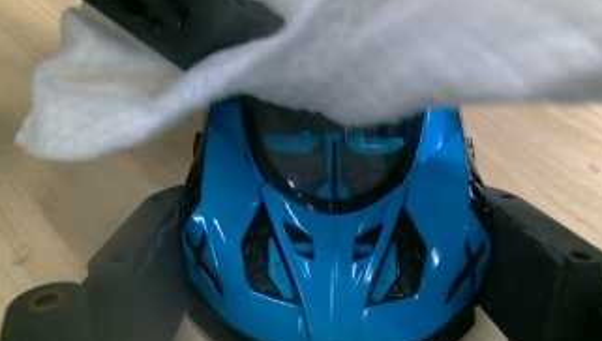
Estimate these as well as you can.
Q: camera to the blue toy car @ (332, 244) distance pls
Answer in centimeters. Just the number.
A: 7.4
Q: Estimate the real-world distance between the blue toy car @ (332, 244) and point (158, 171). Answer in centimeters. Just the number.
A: 6.7
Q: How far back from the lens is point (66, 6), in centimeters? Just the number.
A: 16.2
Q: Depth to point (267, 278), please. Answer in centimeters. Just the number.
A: 7.3
